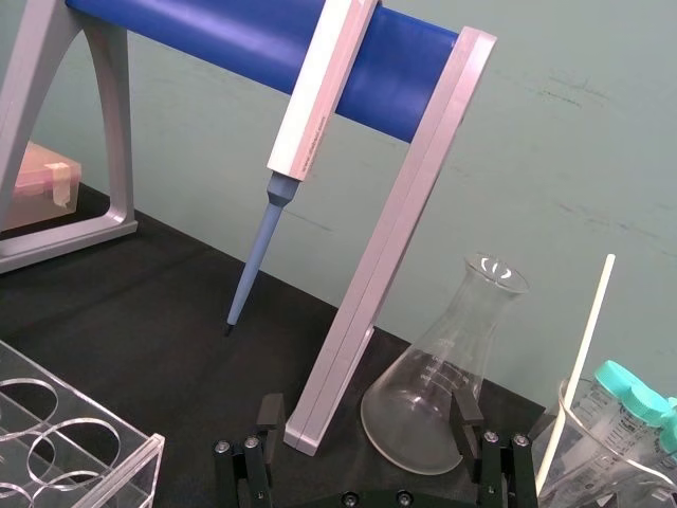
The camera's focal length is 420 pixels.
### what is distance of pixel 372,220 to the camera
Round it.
68 centimeters.

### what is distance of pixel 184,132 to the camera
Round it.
75 centimeters.

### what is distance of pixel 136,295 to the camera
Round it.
36 centimeters.

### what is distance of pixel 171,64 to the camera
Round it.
71 centimeters.

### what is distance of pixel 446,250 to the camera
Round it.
65 centimeters.

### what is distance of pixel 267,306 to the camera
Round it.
41 centimeters.

